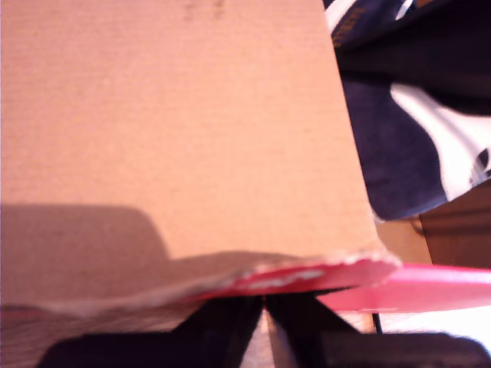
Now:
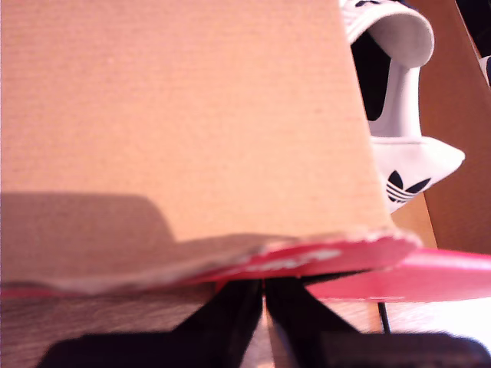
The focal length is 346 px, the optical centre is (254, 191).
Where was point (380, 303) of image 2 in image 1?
[374, 314]
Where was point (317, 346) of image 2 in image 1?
on the gripper
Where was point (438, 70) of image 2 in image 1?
hidden
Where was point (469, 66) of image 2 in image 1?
hidden
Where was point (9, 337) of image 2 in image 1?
[3, 354]
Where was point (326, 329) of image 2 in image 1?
on the gripper
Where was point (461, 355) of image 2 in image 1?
on the gripper
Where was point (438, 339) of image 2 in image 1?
on the gripper
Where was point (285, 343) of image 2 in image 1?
on the gripper
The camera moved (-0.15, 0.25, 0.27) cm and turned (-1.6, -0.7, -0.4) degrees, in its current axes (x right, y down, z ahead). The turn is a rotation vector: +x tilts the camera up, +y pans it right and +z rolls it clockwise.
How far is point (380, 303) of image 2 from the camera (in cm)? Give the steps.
In image 1: (374, 314)
Lens distortion: small
Corrected for the turn = (374, 314) rotated by (1.6, 0.7, 0.4) degrees = (377, 305)
Disparity in x = 377 - 380 = -3 px, too small to triangulate
Estimated depth: about 25.3 cm
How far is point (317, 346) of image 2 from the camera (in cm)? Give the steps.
In image 1: it moves with the camera, so can't triangulate
Estimated depth: about 5.5 cm
